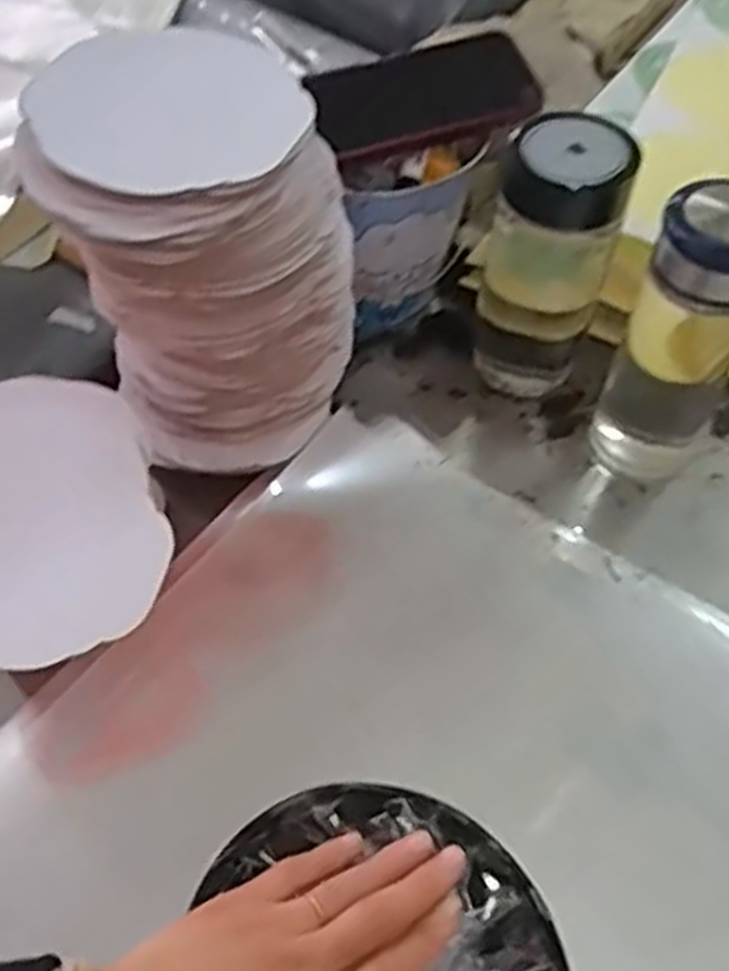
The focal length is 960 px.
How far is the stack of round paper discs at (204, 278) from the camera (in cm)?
56.4
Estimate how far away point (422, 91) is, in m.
0.647
